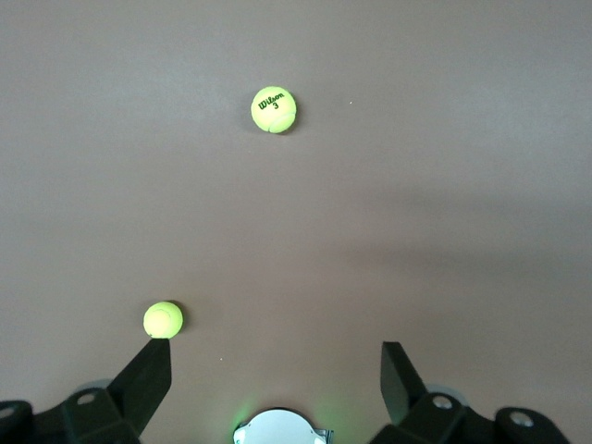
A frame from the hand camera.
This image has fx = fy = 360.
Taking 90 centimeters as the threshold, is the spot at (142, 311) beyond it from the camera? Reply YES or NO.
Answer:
NO
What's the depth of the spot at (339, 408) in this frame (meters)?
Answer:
0.720 meters
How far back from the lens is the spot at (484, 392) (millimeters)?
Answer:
695 millimeters
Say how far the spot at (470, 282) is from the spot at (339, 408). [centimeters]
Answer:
35.9 centimeters
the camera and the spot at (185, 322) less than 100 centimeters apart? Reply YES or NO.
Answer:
YES
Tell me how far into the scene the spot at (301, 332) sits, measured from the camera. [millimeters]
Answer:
684 millimeters
